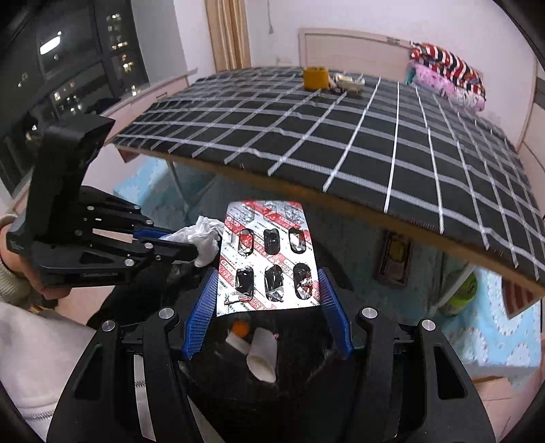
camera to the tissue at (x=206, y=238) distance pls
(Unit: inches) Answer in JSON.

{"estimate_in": 7.0}

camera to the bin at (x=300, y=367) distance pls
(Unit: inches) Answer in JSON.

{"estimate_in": 8.0}

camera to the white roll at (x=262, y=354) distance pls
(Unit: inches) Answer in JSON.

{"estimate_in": 10.4}

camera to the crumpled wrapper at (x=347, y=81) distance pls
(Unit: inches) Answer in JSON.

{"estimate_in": 11.6}

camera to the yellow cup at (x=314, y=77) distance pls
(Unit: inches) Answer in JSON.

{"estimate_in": 12.2}

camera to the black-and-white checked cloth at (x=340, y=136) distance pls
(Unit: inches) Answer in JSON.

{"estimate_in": 8.2}

